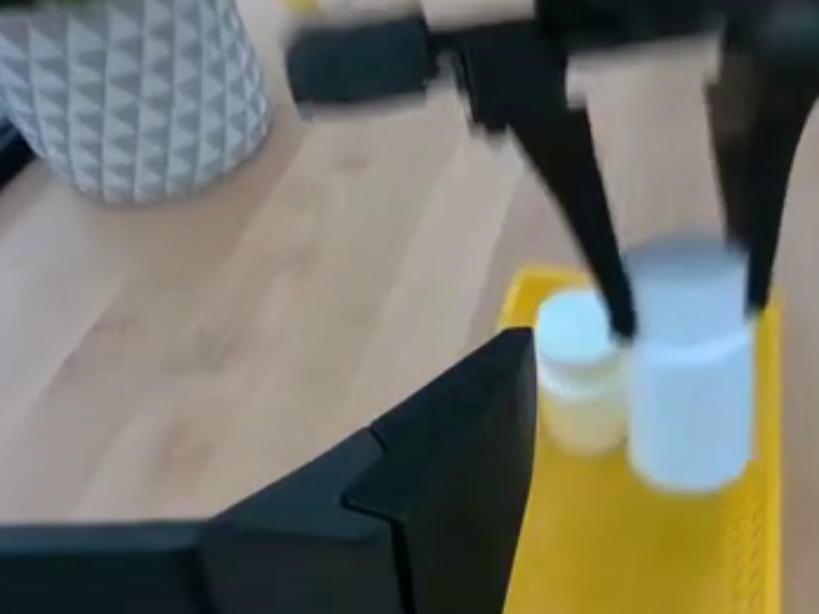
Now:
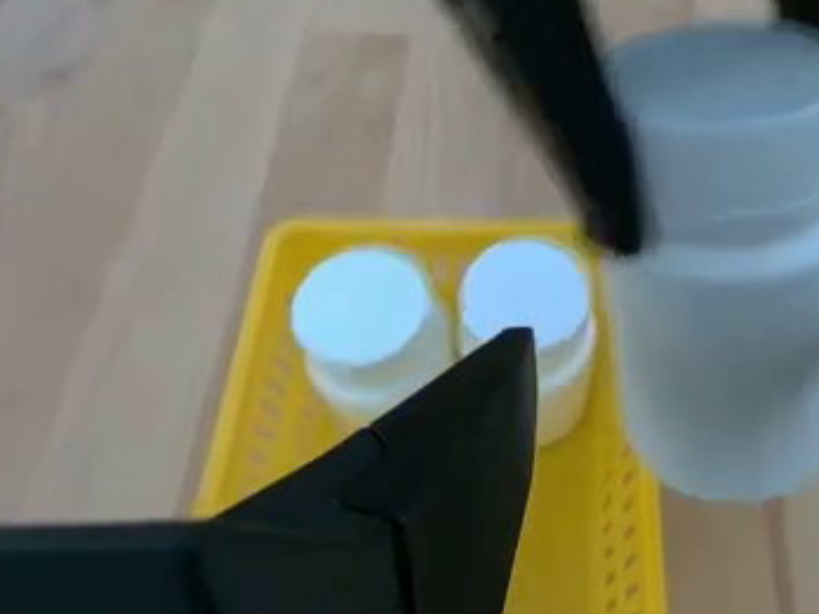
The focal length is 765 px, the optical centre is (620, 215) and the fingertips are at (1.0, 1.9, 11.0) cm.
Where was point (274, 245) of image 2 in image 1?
[517, 283]
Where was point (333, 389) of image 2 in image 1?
[550, 384]
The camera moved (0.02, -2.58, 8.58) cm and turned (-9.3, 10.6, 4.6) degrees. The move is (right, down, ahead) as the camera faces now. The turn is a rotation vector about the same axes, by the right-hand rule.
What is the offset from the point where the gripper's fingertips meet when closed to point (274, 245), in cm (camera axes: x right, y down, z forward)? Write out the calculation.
Match in image 1: (517, 283)
Lens distortion: small
Corrected for the turn = (517, 283) rotated by (9.3, -10.6, -4.6) degrees = (369, 173)
Parallax in x = 369 - 274 = 95 px
Pixels from centre = 369 - 620 = -251 px
Depth = (focal length * move right - pixels from centre * move ahead) / parallax = (765 * 0.02 - (-251) * 8.58) / 95 = (15.3 - (-2153.58)) / 95 = 2168.88 / 95 = 22.8 cm
Right of the camera = (x - centre x) * depth / focal length = (274 - 620) * 22.8 / 765 = -10.3 cm
Down from the camera = (y - centre y) * depth / focal length = (245 - 215) * 22.8 / 765 = 0.9 cm
From the fingertips = (right, down, depth) - fingertips = (-10.3, 0.9, 22.8) - (1.0, 1.9, 11.0) = (-11.3, -1.0, 11.8) cm
Between the fingers? no
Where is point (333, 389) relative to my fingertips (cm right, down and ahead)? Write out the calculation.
Match in image 1: (550, 384)
Lens distortion: small
Corrected for the turn = (550, 384) rotated by (9.3, -10.6, -4.6) degrees = (416, 271)
Parallax in y = 271 - 389 = -118 px
Pixels from centre = 271 - 215 = 56 px
Depth = (focal length * move down - pixels from centre * move ahead) / parallax = (765 * (-2.58) - 56 * 8.58) / (-118) = (-1973.7 - 480.48) / (-118) = -2454.18 / (-118) = 20.8 cm
Right of the camera = (x - centre x) * depth / focal length = (333 - 620) * 20.8 / 765 = -7.8 cm
Down from the camera = (y - centre y) * depth / focal length = (389 - 215) * 20.8 / 765 = 4.7 cm
From the fingertips = (right, down, depth) - fingertips = (-7.8, 4.7, 20.8) - (1.0, 1.9, 11.0) = (-8.8, 2.8, 9.8) cm
Between the fingers? no
